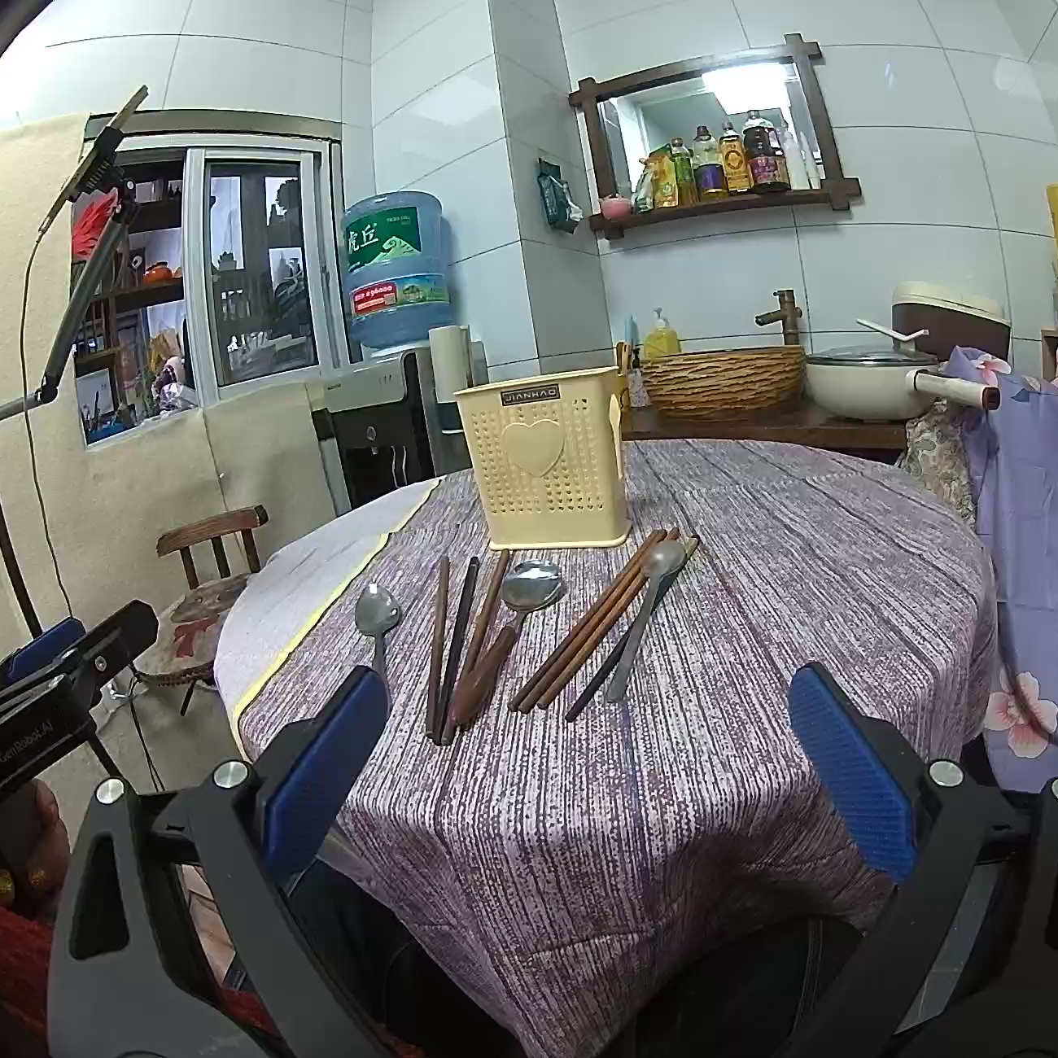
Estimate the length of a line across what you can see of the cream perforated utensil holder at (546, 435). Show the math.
True span ≈ 13.5 cm
Edge pixels: (474, 468), (621, 455)
Span in pixels = √((621 − 474)² + (468 − 455)²) = 148 px
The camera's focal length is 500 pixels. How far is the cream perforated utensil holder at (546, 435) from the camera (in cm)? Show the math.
Depth = focal length × true span ÷ span in pixels = 500 × 13.5 ÷ 148 = 45.6 cm
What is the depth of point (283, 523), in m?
1.057
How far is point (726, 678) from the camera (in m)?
0.248
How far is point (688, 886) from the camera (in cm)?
17.8
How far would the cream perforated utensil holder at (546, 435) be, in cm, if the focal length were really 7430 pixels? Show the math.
Depth = focal length × true span ÷ span in pixels = 7430 × 13.5 ÷ 148 = 677.7 cm
